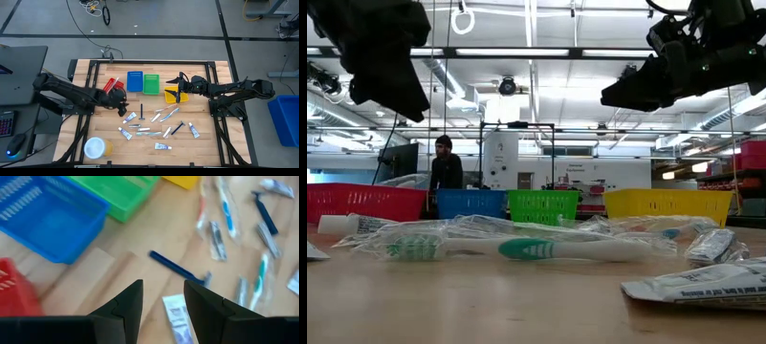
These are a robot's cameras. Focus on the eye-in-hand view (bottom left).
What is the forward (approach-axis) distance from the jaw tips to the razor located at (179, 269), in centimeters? That'd be 14.4 centimeters.
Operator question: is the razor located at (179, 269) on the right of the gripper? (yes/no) yes
